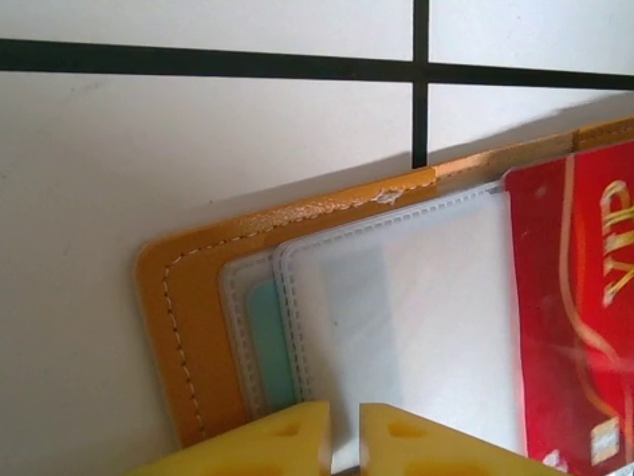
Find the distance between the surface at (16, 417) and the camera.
About 7.5 cm

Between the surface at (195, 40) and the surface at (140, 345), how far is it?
About 4.7 cm

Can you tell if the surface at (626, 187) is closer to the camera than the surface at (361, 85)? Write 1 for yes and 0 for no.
0

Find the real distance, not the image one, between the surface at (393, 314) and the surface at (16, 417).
About 6.1 cm

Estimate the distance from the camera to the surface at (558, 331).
About 11.9 cm

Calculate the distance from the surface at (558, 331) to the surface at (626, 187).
About 3.8 cm

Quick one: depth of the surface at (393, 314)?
About 9.7 cm

